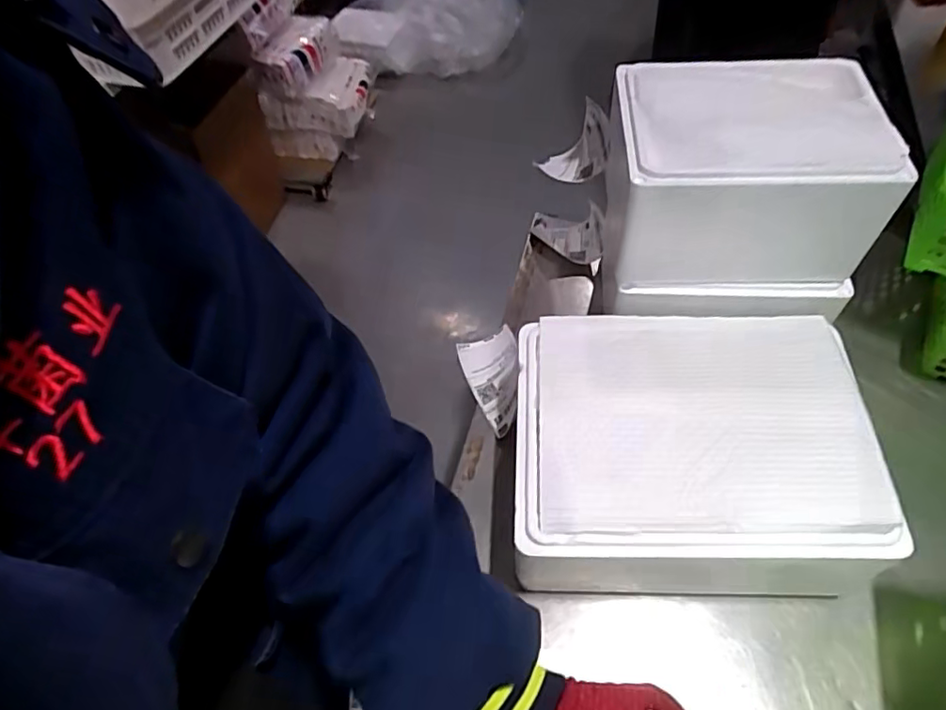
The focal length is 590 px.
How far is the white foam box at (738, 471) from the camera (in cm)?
54.0
